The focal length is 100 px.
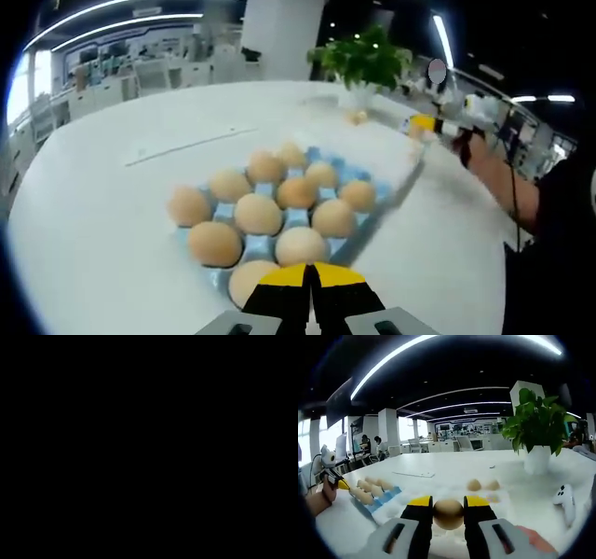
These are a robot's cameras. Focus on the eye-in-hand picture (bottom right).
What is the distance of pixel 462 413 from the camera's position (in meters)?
5.028

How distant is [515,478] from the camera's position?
308 mm

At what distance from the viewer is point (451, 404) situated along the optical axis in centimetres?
462.2

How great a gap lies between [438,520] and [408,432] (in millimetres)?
5786

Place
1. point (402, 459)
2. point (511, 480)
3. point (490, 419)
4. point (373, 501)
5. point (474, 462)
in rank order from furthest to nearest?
1. point (490, 419)
2. point (402, 459)
3. point (474, 462)
4. point (511, 480)
5. point (373, 501)

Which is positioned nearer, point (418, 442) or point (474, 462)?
point (474, 462)

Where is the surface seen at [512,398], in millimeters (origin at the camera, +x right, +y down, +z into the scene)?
(2292, -1882, 2569)

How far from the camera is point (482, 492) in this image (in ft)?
0.736

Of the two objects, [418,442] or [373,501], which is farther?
[418,442]

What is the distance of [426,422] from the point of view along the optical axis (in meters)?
5.394

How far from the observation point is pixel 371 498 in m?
0.183

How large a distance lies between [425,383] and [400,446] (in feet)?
7.889

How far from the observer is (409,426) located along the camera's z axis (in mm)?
5343

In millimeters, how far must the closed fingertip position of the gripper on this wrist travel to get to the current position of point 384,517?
174

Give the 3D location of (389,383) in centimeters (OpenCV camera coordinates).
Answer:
(-180.2, -206.8, 205.6)

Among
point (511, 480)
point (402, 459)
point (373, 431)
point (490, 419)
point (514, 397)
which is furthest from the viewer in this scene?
point (490, 419)

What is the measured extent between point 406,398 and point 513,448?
423.5cm

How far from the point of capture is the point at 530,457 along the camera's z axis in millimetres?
291

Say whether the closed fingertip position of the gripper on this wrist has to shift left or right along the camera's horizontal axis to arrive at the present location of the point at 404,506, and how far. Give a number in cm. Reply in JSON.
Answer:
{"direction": "left", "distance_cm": 11.5}

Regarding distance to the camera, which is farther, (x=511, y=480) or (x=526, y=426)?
(x=511, y=480)

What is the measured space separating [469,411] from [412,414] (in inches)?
126.15

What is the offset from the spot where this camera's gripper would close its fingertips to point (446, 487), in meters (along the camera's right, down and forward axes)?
(-0.016, 0.052, 0.147)

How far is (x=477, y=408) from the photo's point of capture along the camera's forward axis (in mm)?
4898

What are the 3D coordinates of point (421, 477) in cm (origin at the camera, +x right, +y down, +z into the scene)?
(-12.9, 12.2, 44.0)

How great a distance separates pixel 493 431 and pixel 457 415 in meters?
2.692

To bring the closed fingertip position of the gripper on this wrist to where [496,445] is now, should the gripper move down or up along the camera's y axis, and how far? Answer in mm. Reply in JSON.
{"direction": "up", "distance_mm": 165}

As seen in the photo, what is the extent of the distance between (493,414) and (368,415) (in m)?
6.639
